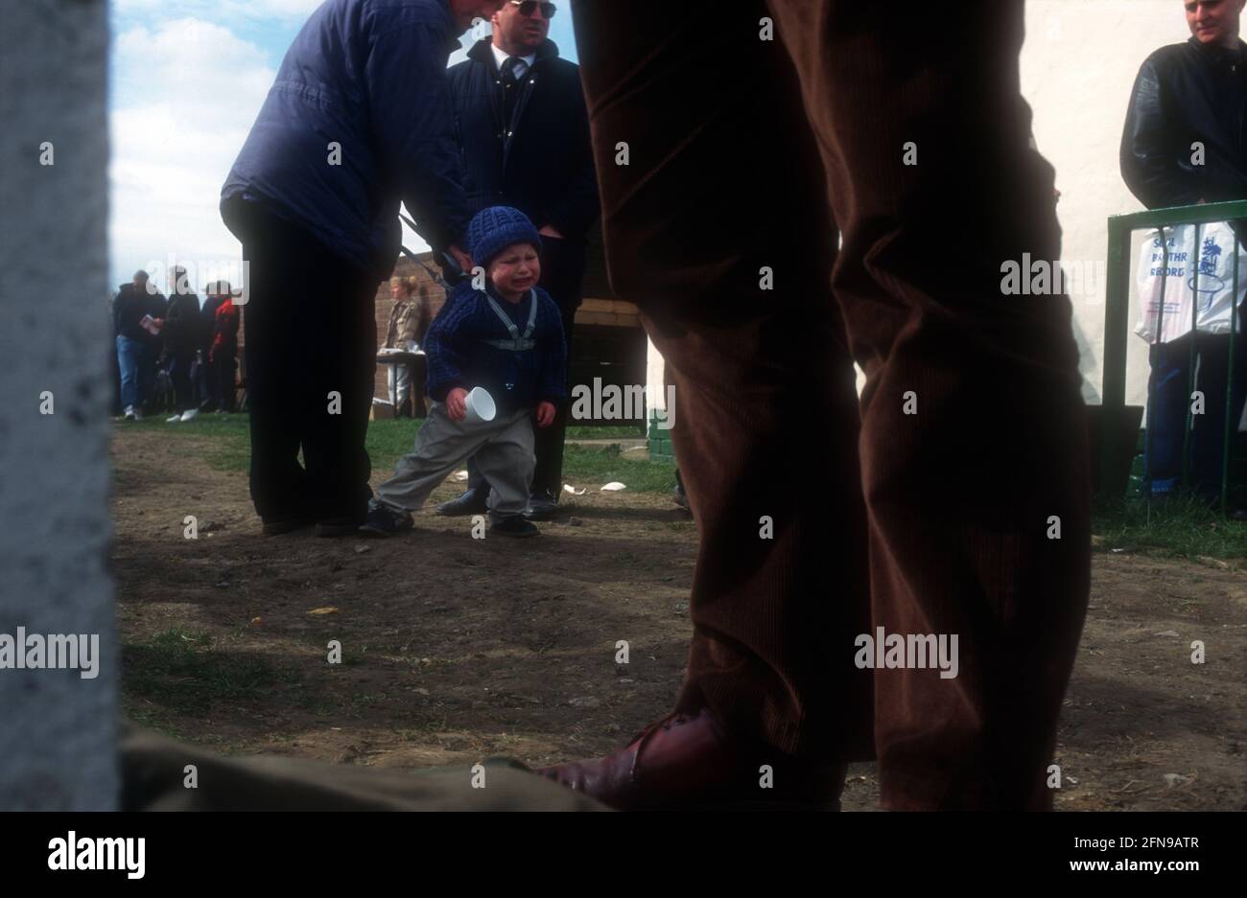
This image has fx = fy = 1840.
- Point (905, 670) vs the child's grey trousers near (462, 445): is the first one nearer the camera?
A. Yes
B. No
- A
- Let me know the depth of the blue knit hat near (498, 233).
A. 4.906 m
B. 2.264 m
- A
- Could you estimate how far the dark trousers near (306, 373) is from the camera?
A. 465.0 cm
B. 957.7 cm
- A
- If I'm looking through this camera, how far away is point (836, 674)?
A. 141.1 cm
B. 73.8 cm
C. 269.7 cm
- C
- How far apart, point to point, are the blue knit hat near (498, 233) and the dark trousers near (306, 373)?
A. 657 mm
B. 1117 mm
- A
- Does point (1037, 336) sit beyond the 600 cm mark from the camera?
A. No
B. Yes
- A
